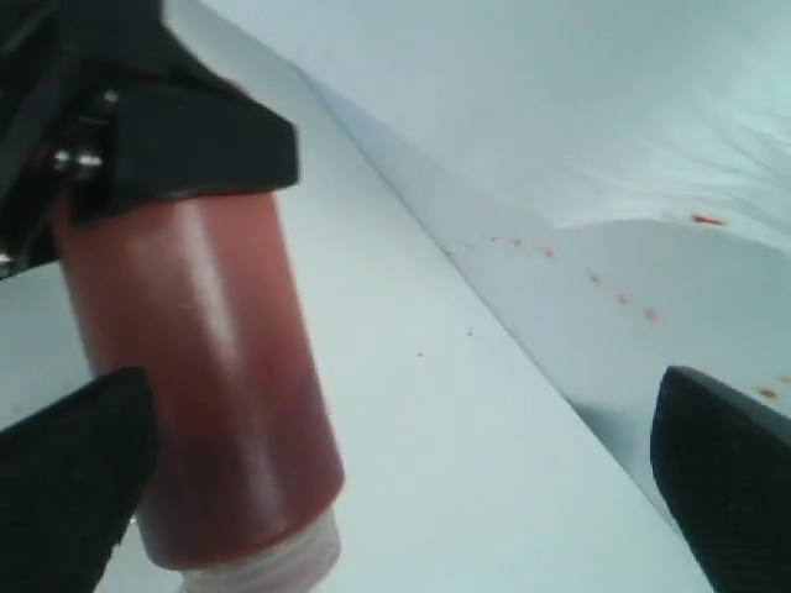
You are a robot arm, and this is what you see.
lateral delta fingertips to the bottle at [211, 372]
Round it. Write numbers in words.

left four centimetres

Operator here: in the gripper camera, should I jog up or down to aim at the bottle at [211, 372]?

up

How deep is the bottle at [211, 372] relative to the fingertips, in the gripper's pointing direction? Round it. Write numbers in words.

one centimetre

